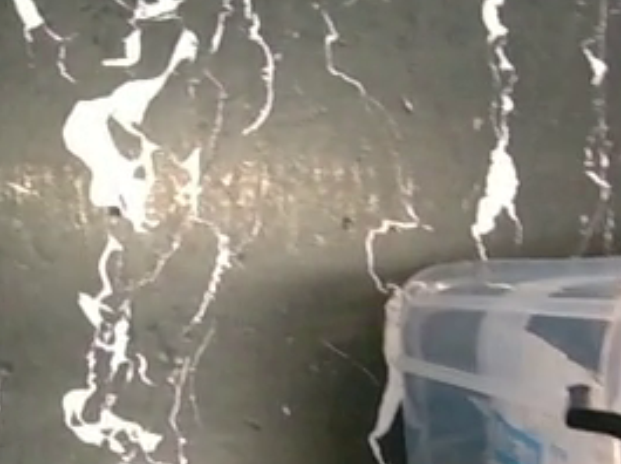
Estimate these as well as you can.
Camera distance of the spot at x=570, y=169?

approx. 32.4 cm

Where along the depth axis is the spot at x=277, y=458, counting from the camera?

approx. 28.2 cm

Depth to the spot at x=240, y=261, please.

approx. 27.9 cm

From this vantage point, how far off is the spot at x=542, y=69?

approx. 32.0 cm

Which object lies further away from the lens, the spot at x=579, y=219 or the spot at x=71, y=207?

the spot at x=579, y=219

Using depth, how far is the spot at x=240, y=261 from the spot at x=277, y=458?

approx. 6.2 cm

